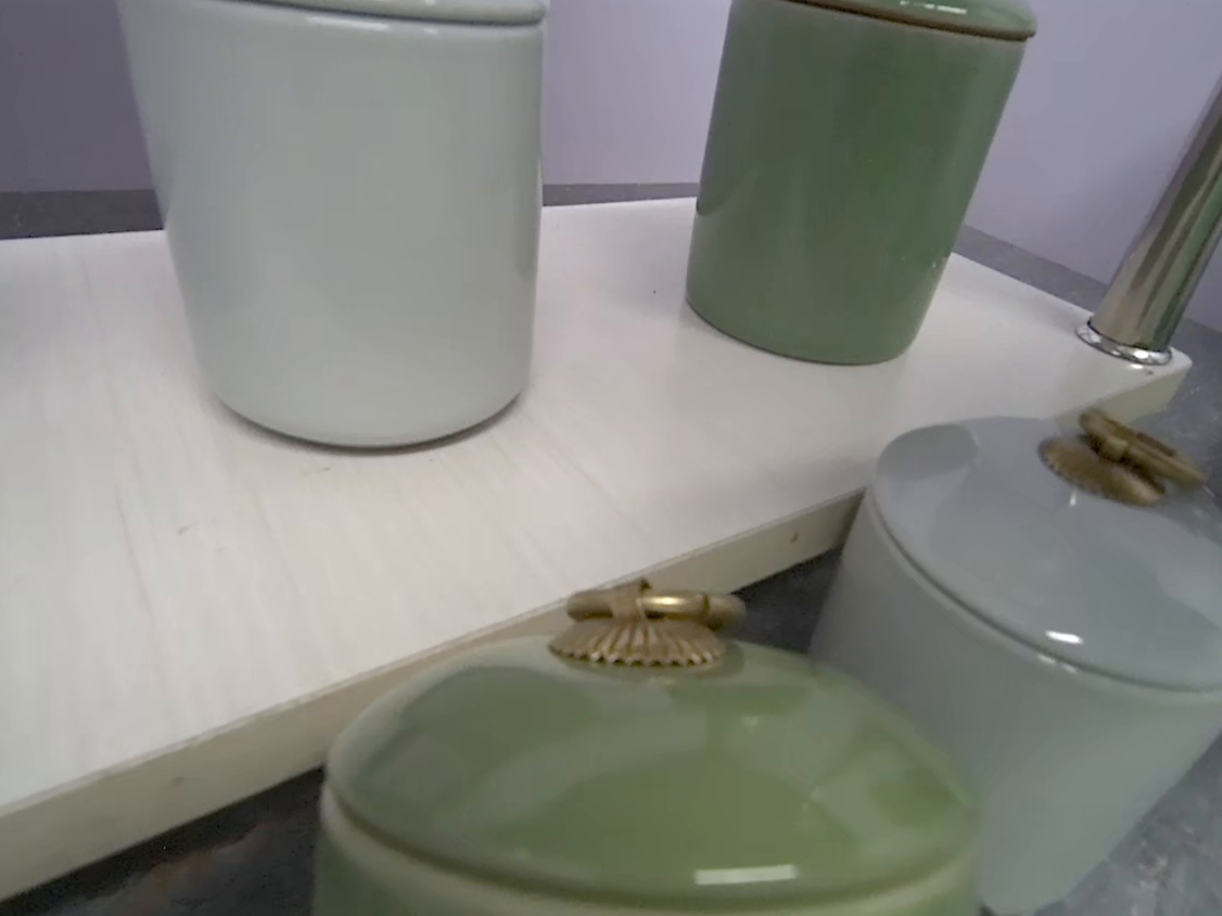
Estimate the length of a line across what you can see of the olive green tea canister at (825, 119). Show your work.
Actual size ~ 7.4 cm
Edge pixels: (718, 79), (978, 177)
Apparent size = sqrt((978 - 718)**2 + (177 - 79)**2) = 278 px
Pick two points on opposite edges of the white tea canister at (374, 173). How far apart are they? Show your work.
Actual size ~ 6.7 cm
Edge pixels: (153, 173), (539, 173)
Apparent size = 539 - 153 = 386 px
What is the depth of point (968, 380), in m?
0.22
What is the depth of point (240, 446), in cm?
14.9
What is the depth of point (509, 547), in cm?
13.7
